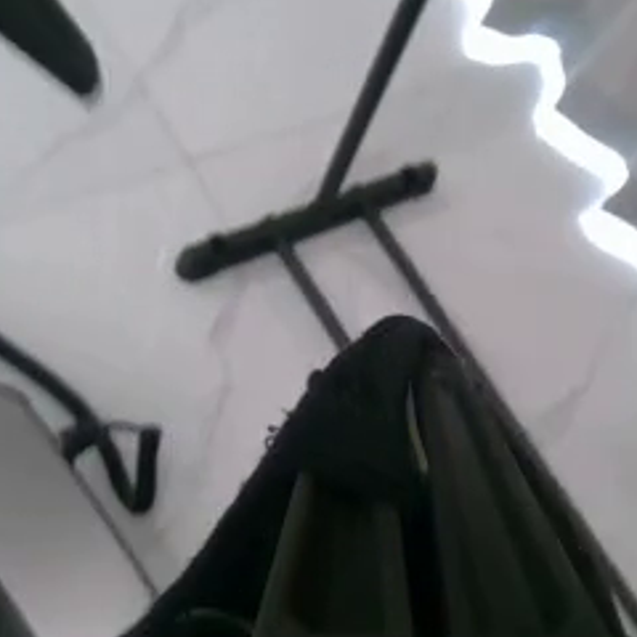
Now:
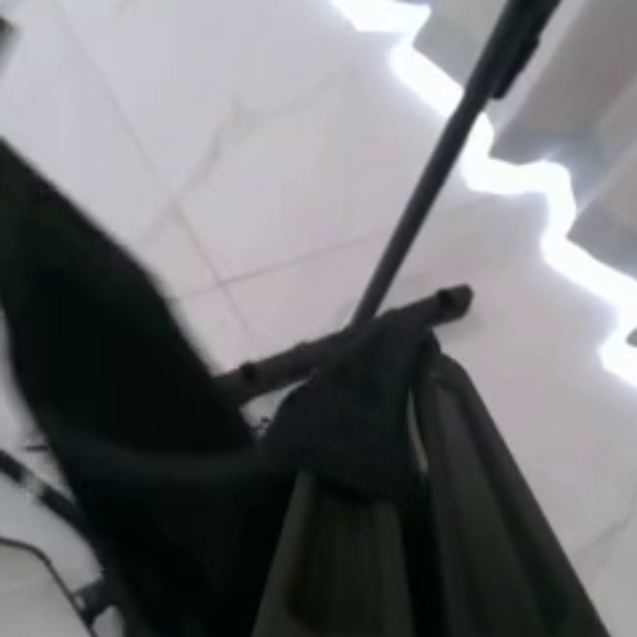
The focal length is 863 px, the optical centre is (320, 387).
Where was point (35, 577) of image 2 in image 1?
[16, 419]
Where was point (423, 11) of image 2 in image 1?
out of view
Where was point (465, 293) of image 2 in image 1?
[430, 169]
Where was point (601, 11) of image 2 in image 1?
out of view
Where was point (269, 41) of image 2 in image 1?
out of view
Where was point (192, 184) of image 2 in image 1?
[158, 57]
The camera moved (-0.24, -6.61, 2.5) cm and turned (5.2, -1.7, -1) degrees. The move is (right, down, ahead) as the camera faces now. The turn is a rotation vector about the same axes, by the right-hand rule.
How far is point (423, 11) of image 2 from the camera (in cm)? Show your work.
Match in image 1: out of view, so can't triangulate
Depth by eye ≈ 144.1 cm
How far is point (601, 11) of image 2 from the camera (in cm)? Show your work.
Match in image 1: out of view, so can't triangulate
Depth by eye ≈ 112.1 cm
